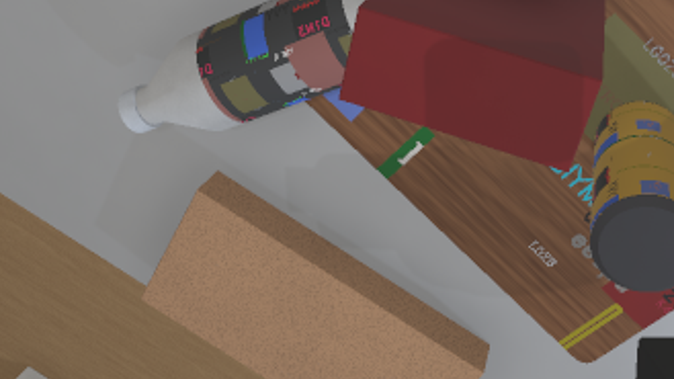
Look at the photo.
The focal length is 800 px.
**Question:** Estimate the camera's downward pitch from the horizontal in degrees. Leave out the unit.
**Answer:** 57

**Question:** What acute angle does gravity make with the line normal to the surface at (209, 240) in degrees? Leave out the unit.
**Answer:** 0

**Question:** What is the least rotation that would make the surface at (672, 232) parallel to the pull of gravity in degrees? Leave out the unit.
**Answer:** 90

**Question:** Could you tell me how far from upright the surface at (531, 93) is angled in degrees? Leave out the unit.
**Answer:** 90

